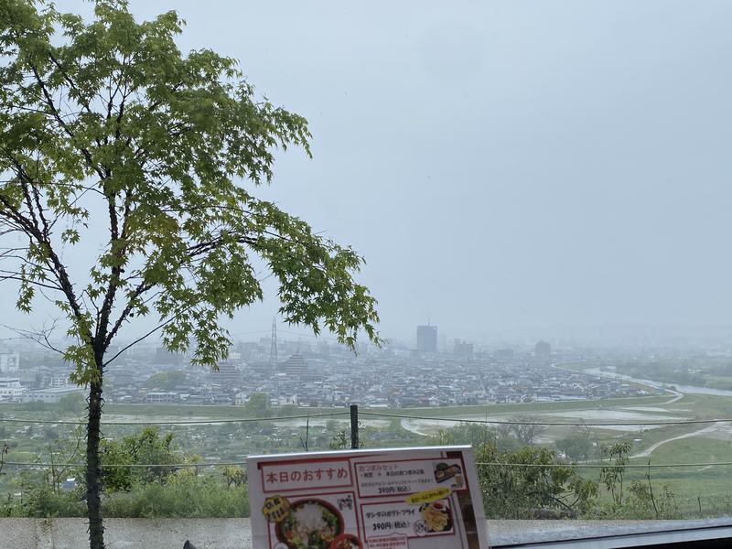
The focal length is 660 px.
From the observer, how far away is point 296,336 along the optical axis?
2994mm

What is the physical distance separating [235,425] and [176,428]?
0.24 metres

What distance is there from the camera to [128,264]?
2.67 m

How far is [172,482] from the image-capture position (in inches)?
106

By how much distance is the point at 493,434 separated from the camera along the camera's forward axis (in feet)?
9.99

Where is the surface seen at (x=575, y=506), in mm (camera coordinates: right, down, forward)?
(918, 1018, 2879)

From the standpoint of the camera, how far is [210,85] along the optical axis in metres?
2.86

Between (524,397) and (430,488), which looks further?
(524,397)

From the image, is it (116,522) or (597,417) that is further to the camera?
(597,417)

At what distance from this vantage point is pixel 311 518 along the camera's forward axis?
1.20m

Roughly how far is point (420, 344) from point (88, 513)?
5.46 ft

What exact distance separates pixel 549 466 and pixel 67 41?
2.84m

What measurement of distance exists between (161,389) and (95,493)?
1.59 ft

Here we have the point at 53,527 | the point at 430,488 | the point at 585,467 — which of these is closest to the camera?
the point at 430,488

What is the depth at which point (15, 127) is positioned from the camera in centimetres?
263

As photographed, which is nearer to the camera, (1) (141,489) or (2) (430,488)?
(2) (430,488)

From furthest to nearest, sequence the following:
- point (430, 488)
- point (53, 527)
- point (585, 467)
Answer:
point (585, 467)
point (53, 527)
point (430, 488)

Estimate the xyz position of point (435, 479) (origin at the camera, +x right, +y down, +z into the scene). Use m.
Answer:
(0.14, 0.40, 1.29)

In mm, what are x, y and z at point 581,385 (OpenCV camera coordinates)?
(1099, 567, 3344)

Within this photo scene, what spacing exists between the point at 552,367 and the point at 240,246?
1.72 meters

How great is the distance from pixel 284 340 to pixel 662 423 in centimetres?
192

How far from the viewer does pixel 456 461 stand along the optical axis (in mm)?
1307

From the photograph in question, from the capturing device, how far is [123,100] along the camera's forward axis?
2.79 m
